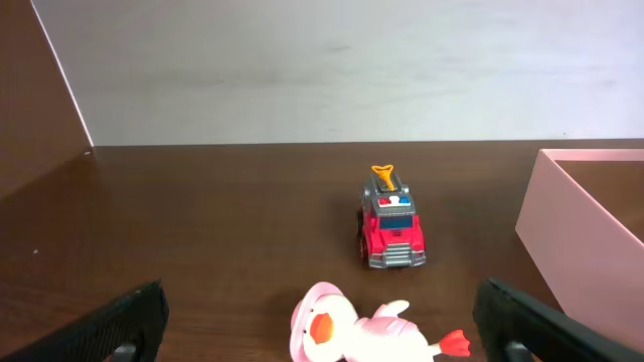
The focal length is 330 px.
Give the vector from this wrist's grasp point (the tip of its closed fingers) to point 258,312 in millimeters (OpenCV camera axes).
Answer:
(-59, 86, 204)

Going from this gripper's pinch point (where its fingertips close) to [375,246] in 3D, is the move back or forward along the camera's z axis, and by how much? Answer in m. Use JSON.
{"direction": "forward", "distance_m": 0.221}

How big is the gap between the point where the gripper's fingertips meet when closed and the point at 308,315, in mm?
152

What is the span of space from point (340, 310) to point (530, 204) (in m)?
0.243

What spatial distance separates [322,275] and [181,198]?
0.266 meters

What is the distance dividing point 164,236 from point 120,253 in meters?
0.050

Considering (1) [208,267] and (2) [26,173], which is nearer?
(1) [208,267]

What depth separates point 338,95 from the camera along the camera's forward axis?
0.588 metres

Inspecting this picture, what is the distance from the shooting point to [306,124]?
622mm

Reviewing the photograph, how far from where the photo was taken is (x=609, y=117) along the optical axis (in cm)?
56.1

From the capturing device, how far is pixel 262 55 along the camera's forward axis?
0.567 m

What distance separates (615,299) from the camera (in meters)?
0.226

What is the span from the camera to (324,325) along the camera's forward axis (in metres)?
0.229

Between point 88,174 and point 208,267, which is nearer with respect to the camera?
point 208,267

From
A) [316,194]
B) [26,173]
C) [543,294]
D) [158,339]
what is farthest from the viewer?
[26,173]

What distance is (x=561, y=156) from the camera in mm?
323

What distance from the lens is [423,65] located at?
550 millimetres

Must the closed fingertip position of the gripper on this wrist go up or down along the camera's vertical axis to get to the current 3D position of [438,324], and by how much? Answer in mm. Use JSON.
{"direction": "down", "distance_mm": 88}

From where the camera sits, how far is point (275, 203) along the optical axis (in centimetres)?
45.8

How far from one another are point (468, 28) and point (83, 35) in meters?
0.667

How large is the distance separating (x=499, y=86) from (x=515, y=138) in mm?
105

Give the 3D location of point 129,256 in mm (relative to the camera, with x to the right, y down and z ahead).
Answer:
(-226, 88, 377)

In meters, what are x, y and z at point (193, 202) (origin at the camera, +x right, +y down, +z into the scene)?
(-0.188, 0.030, 0.473)

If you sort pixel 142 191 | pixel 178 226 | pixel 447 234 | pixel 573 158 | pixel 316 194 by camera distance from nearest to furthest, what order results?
pixel 573 158 → pixel 447 234 → pixel 178 226 → pixel 316 194 → pixel 142 191

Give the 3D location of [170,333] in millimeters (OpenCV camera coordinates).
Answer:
(-134, 133, 284)

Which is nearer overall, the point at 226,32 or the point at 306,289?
the point at 306,289

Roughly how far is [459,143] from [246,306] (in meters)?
0.474
